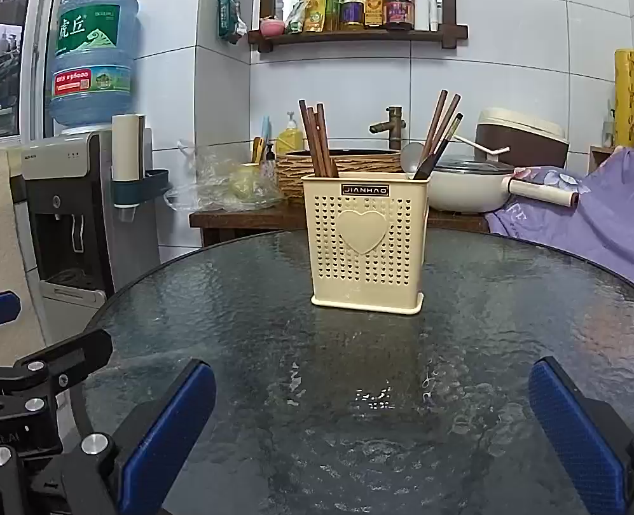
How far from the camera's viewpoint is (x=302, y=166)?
3.227 feet

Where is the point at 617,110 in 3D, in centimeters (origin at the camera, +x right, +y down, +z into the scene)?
(98.0, -49.4, 94.8)

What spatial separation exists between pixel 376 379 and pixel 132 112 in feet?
3.63

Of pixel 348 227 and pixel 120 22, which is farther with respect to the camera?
pixel 120 22

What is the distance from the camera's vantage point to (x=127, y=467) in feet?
0.23

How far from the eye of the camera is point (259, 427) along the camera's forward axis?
0.906 ft

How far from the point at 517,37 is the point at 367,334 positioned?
1.27 meters

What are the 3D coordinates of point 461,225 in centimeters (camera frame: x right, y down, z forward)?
(34.4, -7.7, 89.2)

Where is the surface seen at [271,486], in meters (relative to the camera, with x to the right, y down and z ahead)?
(-0.033, 0.146, 0.219)

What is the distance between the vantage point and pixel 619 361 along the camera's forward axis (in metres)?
0.29

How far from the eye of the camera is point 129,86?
38.69 inches

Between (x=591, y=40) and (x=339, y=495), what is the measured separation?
62.06 inches

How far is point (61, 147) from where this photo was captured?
826 millimetres

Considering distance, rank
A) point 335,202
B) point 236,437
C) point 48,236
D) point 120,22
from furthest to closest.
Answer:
point 48,236
point 120,22
point 335,202
point 236,437

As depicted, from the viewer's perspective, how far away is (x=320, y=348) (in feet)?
1.26

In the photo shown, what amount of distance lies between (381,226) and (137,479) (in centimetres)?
37.3

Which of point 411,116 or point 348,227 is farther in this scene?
point 411,116

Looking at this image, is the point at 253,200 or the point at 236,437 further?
the point at 253,200

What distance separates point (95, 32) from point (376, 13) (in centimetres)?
87.9

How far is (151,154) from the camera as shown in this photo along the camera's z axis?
1.08 metres

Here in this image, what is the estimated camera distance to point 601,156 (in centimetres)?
108.5

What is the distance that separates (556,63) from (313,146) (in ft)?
3.89

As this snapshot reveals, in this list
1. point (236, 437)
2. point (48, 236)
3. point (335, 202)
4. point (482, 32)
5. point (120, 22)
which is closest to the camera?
point (236, 437)
